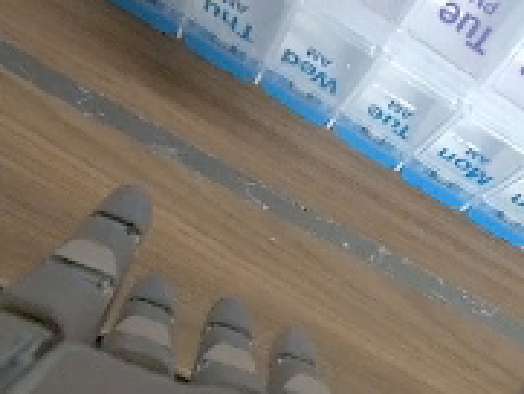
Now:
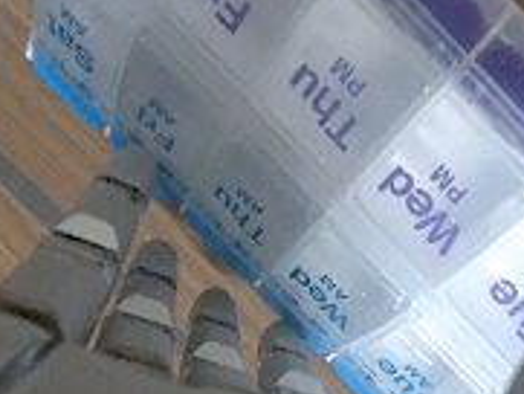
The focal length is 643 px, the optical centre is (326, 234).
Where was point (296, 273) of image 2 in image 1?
[286, 56]
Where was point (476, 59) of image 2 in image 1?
out of view
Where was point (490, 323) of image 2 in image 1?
[445, 43]
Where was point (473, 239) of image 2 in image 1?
out of view
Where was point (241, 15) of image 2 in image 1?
out of view
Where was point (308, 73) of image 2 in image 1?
out of view
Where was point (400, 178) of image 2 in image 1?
out of view
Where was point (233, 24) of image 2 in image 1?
out of view
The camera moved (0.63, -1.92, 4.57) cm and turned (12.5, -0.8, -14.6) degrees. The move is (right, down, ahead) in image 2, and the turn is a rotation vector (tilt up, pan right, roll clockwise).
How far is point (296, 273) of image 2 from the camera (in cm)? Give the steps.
In image 1: (286, 56)
Lens distortion: small, but non-square pixels can throw off triangulation
Depth ≈ 17.9 cm
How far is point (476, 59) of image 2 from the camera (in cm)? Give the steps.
In image 1: out of view, so can't triangulate
Depth ≈ 13.0 cm
